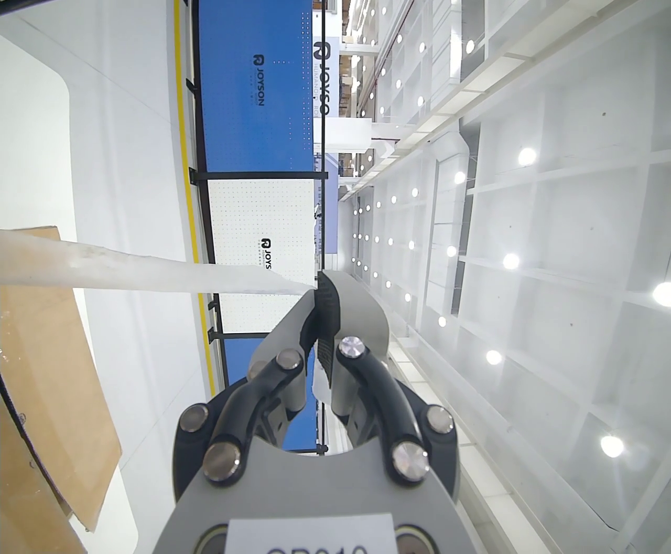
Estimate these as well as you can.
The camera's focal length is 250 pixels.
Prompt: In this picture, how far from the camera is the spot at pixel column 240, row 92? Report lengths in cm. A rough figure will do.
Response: 200

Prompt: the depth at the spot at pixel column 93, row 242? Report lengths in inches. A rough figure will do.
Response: 47

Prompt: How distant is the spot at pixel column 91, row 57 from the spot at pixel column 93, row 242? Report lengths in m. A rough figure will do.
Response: 0.89

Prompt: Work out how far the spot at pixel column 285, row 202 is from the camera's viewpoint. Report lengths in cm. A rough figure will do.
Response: 224

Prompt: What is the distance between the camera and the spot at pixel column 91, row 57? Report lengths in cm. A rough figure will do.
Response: 108

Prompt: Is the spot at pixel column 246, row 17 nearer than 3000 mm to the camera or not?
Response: yes

